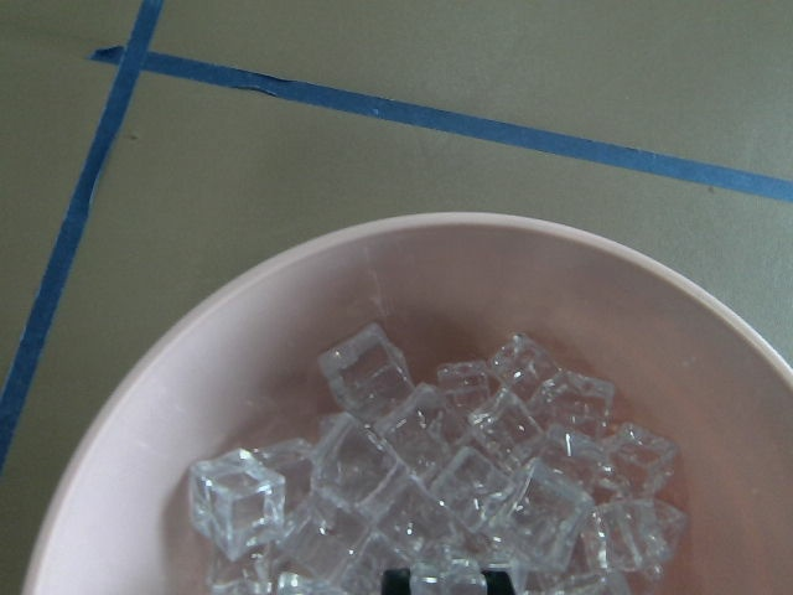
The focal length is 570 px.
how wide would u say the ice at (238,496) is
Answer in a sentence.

It measures about 0.029 m.

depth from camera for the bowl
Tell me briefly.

Close to 0.172 m.

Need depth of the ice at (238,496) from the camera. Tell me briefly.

Maybe 0.180 m.

